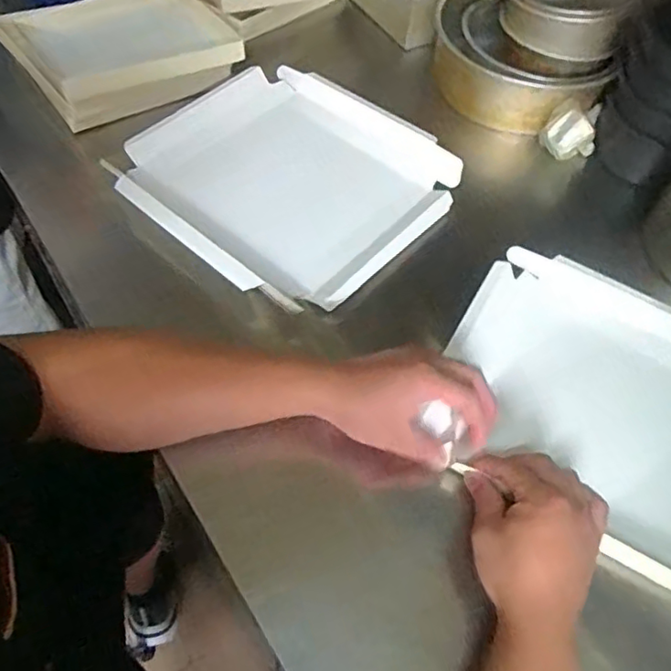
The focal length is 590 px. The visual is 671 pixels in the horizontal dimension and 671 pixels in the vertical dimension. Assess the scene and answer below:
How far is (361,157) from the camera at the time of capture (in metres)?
0.74

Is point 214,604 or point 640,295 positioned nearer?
point 640,295

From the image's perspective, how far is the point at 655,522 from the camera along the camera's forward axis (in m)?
0.50

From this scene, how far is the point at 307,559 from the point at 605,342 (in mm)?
366

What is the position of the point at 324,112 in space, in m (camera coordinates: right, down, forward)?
(-0.014, -0.291, 0.770)

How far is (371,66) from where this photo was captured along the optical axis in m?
1.00

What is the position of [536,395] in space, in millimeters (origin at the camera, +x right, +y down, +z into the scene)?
(194, 58, 569)

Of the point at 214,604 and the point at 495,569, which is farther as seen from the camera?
the point at 214,604

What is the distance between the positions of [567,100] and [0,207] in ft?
2.78

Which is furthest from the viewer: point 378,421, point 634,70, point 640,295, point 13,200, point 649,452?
point 13,200

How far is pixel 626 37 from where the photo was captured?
718 mm

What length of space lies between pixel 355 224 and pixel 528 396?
267mm

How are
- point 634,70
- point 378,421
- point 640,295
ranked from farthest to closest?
point 634,70, point 640,295, point 378,421

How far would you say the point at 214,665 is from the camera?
107.8 centimetres

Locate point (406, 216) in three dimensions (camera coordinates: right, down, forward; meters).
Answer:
(0.080, -0.134, 0.661)

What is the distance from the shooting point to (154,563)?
3.427 feet

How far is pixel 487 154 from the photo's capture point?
2.727 ft

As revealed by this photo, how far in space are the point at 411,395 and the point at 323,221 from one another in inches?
10.97

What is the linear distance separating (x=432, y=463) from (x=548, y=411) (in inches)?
5.73

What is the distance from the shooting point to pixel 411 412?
474 mm

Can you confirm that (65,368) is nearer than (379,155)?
Yes

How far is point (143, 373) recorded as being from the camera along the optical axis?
0.47 m

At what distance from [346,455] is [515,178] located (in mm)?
509
